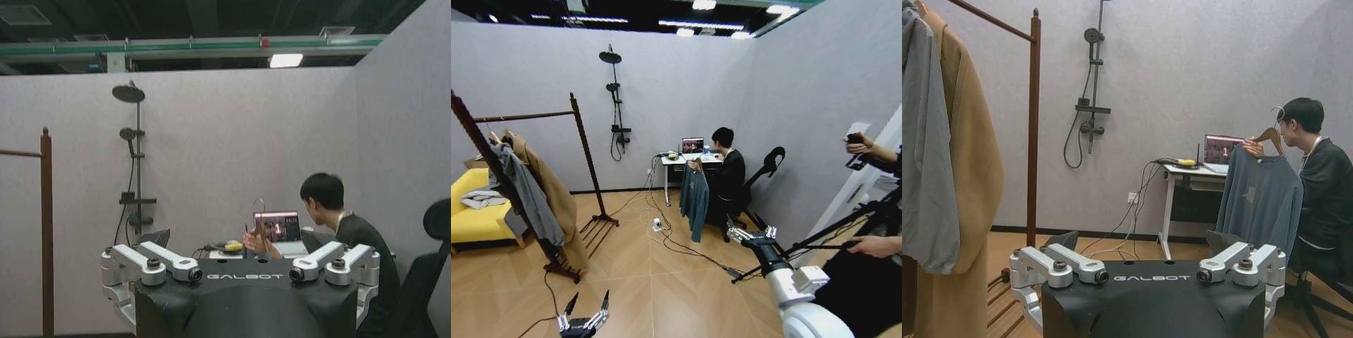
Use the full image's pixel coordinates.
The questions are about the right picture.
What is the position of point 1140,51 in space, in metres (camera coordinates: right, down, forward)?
(0.092, -0.959, 2.189)

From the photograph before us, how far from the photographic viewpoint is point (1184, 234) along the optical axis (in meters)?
2.50

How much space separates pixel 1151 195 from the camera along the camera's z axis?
7.880ft

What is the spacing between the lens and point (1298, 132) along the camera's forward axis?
1470 mm

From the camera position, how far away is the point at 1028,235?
1557mm

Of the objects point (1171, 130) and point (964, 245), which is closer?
point (964, 245)

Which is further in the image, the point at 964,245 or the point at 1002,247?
the point at 1002,247

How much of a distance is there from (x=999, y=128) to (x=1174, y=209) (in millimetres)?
1539

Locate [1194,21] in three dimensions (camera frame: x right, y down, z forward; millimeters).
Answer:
(513, -1200, 2175)

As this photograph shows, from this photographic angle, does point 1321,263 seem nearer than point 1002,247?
Yes

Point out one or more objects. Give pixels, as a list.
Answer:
- wooden hanger [1268,137]

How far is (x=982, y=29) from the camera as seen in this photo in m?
2.09

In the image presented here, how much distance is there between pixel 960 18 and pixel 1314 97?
9.327 ft

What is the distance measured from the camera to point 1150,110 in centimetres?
227.9

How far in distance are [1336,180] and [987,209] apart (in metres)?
1.50

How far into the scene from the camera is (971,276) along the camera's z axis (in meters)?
0.84

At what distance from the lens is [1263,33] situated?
2.23m

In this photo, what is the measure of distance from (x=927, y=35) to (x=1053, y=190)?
1758mm
